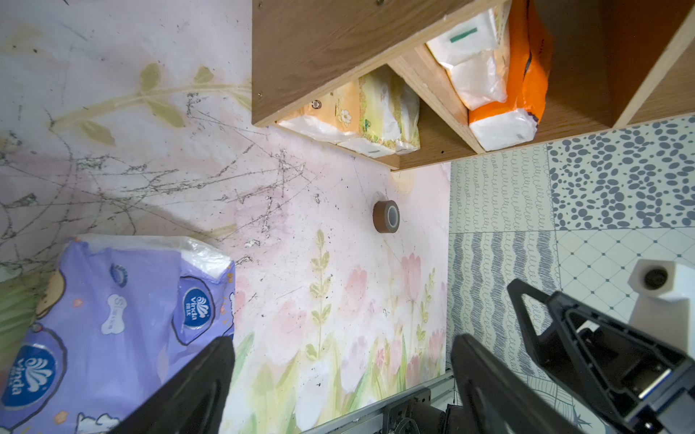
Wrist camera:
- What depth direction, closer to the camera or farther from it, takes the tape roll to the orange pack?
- closer
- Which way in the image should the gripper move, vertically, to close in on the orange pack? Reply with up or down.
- up
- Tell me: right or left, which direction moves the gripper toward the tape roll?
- right
